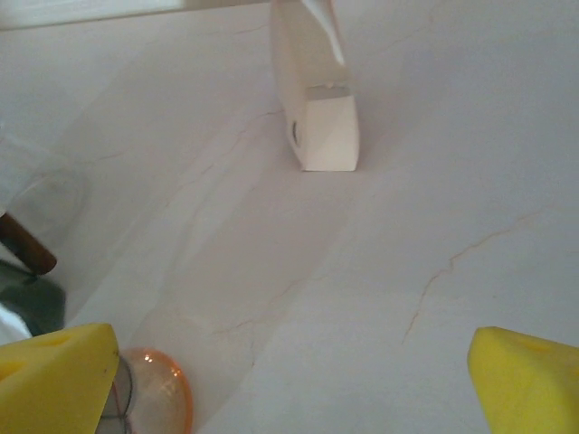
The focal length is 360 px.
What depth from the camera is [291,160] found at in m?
0.39

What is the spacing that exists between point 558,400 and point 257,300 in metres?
0.27

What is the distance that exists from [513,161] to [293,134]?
0.718ft

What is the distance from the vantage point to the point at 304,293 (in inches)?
12.37

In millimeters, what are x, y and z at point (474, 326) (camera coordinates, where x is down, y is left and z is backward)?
(88, -149, -282)

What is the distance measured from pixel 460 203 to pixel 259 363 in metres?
0.23

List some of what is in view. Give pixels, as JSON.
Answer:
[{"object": "bottle", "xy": [317, 108]}]

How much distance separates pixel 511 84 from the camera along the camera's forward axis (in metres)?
0.40

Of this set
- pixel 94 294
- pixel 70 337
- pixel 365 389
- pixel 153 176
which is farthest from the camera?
pixel 153 176

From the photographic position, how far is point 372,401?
267mm

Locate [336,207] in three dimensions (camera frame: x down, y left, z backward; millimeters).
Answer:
(-9, -48, -351)

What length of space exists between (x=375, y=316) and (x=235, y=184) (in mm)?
194

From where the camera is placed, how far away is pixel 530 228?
1.030 feet

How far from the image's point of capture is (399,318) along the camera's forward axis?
293 millimetres

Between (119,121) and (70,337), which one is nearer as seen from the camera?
(70,337)

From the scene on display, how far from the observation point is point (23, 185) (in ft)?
1.39

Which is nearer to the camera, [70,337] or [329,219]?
[70,337]

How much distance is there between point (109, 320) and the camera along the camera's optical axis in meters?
0.33
